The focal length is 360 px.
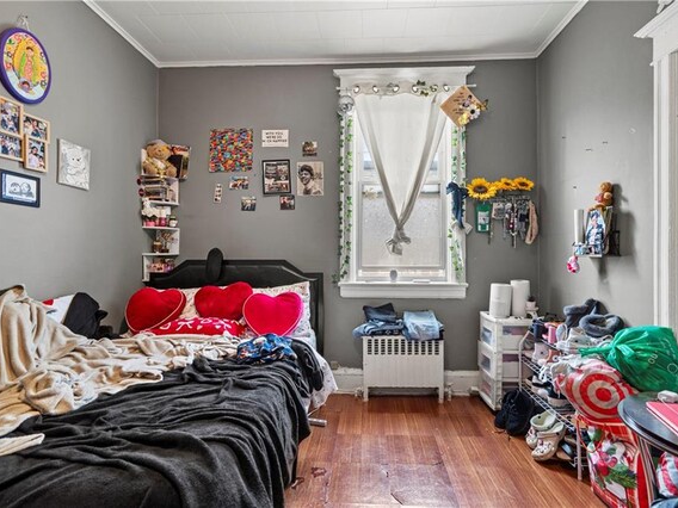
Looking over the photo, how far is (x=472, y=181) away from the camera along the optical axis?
9.94ft

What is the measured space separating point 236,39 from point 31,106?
1481 mm

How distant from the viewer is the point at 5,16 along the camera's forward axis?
1.94 meters

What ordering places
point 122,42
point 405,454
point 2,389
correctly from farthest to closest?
point 122,42
point 405,454
point 2,389

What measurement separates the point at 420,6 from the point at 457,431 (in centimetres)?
289

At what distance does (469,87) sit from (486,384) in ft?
8.15

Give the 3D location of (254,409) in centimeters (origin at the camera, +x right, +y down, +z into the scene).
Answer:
(-32, 60, 140)

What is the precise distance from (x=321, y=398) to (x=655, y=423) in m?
1.72

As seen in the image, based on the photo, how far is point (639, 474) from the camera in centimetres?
141

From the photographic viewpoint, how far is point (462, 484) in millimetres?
1857

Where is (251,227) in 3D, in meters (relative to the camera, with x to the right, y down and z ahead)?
(-0.77, -0.24, 3.22)

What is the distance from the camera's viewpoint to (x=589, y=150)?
7.41 feet

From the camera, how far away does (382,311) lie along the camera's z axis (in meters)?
3.06

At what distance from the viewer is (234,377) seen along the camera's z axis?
1.70 meters

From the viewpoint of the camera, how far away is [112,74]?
2745 mm

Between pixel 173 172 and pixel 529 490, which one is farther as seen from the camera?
pixel 173 172

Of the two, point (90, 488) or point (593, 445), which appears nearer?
point (90, 488)

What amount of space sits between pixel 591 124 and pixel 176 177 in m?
3.20

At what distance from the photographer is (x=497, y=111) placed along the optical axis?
9.97 feet

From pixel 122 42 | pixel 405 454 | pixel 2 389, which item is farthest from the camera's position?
pixel 122 42

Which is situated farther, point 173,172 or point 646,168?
point 173,172

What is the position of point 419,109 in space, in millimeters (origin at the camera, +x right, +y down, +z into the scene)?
(703, -1257, 3095)

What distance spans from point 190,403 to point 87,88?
2.31 m
